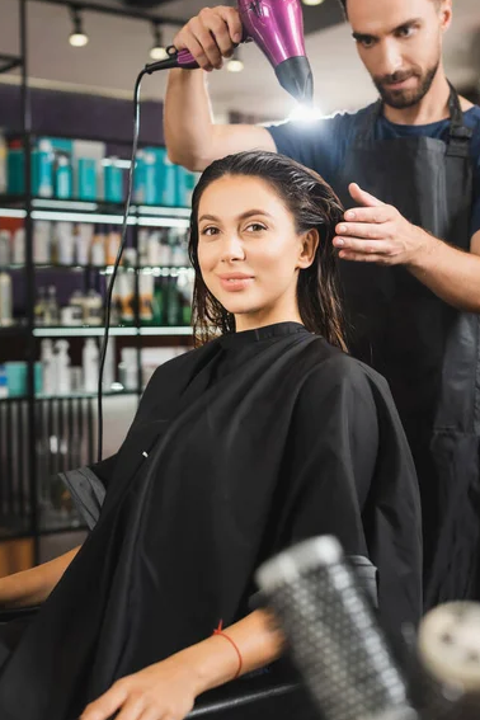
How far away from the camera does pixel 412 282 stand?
1.71m

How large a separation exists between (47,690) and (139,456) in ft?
1.37

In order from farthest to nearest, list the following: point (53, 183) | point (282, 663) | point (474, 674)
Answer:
point (53, 183) > point (282, 663) > point (474, 674)

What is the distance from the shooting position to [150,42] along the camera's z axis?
521 centimetres

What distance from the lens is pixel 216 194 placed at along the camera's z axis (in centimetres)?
156

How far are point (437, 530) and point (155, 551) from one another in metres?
0.60

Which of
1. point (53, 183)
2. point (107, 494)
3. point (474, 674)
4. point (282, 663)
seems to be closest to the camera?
point (474, 674)

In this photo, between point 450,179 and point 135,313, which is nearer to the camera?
point 450,179

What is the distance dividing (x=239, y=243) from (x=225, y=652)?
69 cm

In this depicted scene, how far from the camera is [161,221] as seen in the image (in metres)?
5.16

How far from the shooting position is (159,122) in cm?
637

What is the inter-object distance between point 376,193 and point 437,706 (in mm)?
1380

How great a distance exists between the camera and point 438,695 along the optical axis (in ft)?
1.50

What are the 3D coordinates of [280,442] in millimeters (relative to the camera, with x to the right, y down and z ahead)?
(62, 129, 1371)

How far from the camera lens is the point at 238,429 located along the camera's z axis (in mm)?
1423

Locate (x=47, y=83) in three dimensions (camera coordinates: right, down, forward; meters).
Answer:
(-1.27, -1.82, 5.81)

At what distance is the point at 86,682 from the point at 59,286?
14.4 ft

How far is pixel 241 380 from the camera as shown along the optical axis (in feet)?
5.02

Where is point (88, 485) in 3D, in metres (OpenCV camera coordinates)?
(-0.27, 0.22, 1.58)

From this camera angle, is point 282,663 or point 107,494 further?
point 107,494

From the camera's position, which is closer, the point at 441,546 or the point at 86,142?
the point at 441,546

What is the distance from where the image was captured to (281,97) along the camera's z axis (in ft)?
18.8

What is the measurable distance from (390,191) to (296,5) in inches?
15.6
